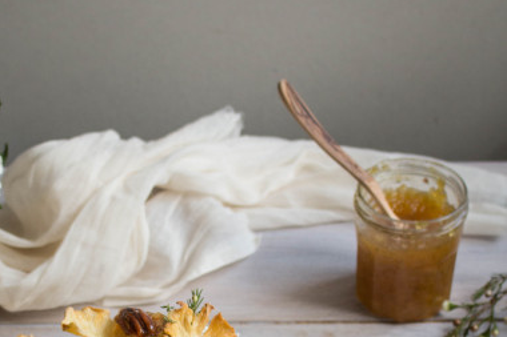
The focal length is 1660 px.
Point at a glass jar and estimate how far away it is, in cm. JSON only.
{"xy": [410, 239], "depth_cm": 113.5}
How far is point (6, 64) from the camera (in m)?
1.425
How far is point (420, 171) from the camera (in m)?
1.190
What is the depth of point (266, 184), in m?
1.297
